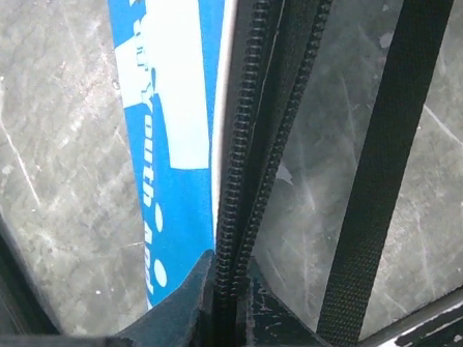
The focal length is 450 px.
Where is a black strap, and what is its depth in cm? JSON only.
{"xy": [416, 62], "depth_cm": 22.5}
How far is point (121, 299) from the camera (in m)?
0.296
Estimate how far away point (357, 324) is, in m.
0.267
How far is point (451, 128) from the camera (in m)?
0.230
